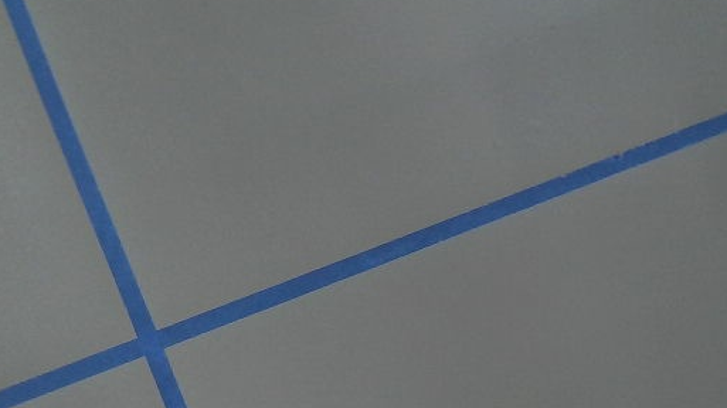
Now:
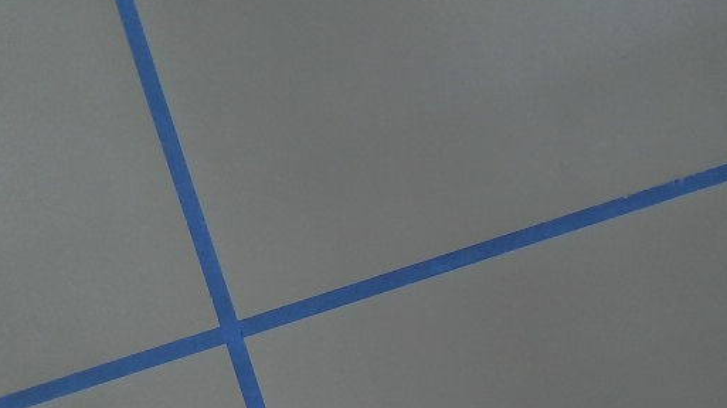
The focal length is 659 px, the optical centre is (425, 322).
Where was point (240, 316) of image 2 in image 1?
[158, 326]
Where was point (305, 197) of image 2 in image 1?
[221, 194]
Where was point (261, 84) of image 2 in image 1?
[166, 74]
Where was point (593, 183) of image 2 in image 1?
[528, 163]
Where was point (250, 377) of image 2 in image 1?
[173, 391]
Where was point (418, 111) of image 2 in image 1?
[338, 95]
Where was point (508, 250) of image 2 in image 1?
[443, 238]
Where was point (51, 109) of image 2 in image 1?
out of view
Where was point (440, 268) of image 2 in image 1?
[371, 262]
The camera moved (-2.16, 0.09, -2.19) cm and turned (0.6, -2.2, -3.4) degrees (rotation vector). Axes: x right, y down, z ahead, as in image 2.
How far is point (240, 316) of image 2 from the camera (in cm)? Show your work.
Match in image 1: (158, 326)
Lens distortion: small
With the camera's turn undone = (158, 326) rotated by (-0.6, 2.2, 3.4) degrees = (187, 318)
Shift in x = 187 − 240 = -53 px
Pixels from centre = 187 − 425 = -238 px
Depth = (focal length × move right − pixels from centre × move ahead) ÷ shift = (659 × (-2.16) − (-238) × (-2.19)) ÷ (-53) = (-1423.44 − 521.22) ÷ (-53) = -1944.66 ÷ (-53) = 36.7 cm
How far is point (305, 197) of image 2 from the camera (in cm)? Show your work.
Match in image 1: (221, 194)
Lens distortion: small
With the camera's turn undone = (221, 194) rotated by (-0.6, 2.2, 3.4) degrees = (256, 192)
Shift in x = 256 − 305 = -49 px
Pixels from centre = 256 − 425 = -169 px
Depth = (focal length × move right − pixels from centre × move ahead) ÷ shift = (659 × (-2.16) − (-169) × (-2.19)) ÷ (-49) = (-1423.44 − 370.11) ÷ (-49) = -1793.55 ÷ (-49) = 36.6 cm
